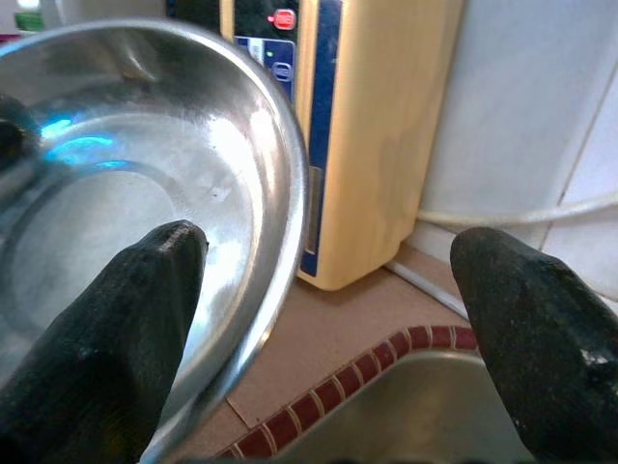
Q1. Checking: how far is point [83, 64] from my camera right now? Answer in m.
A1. 0.151m

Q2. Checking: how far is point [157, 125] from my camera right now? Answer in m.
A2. 0.152m

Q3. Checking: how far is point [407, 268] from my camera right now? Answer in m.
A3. 0.365m

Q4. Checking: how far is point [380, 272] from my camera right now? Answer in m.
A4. 0.371m

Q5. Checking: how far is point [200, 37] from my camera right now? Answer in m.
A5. 0.131m

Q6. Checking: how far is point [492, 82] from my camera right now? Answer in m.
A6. 0.330m

